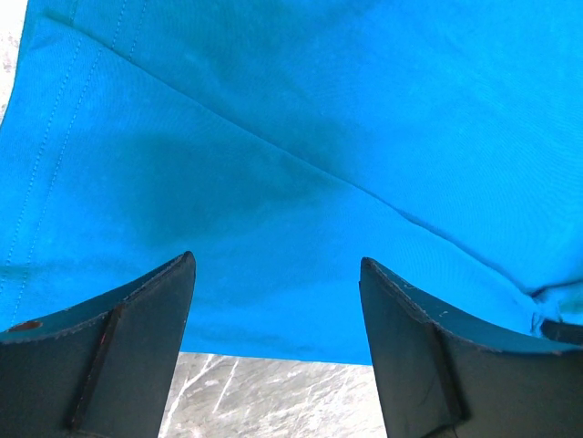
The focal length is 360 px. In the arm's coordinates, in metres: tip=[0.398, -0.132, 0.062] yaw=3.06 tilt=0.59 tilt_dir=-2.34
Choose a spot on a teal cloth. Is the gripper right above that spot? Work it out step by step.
Teal cloth: pixel (286, 140)
Going straight down, the gripper lands at: (244, 219)
Offset right in the picture: about 0.024 m
Offset up in the picture: about 0.040 m
Picture right, in the arm's axes = (cos(yaw), sin(yaw)) = (cos(3.06), sin(3.06)) = (-0.997, 0.082)
Picture up, in the arm's axes = (-sin(yaw), cos(yaw)) = (-0.082, -0.997)
Move = offset right * picture right + offset up * picture up = 0.024 * (-0.997, 0.082) + 0.040 * (-0.082, -0.997) = (-0.027, -0.038) m
Goal = tip + move = (0.398, -0.132) + (-0.027, -0.038) = (0.371, -0.170) m
Distance to move = sqrt((-0.027)^2 + (-0.038)^2) = 0.047 m
Lined up (within 0.02 m)? 0.047 >= 0.02, so no
